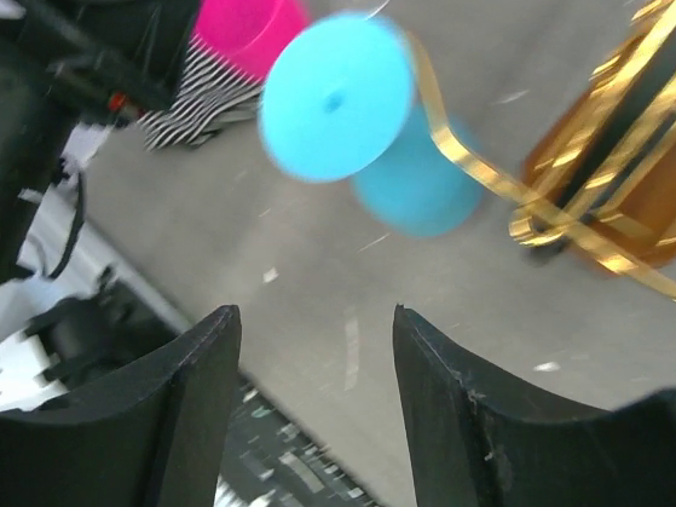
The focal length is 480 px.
Estimate the distance from the camera to the spot at (34, 344).
Options: 19.4 cm | 86.1 cm | 9.2 cm | 40.9 cm
40.9 cm
What distance is the spot at (0, 115) from the camera at?
Options: 14.5 cm | 24.4 cm
24.4 cm
What's the camera's distance to the spot at (583, 44)?
Options: 41.9 cm | 66.8 cm | 26.3 cm
41.9 cm
What's the distance from my viewpoint to the spot at (571, 260)?
Options: 65.7 cm | 15.2 cm | 40.4 cm | 24.8 cm
40.4 cm
Compute the depth difference, the spot at (593, 401) minus the spot at (104, 502).
Options: 32.6 cm | 10.8 cm | 18.7 cm | 6.2 cm
32.6 cm
Depth of the spot at (448, 22) from the viewer?
Options: 86.7 cm | 46.6 cm | 161.2 cm
46.6 cm
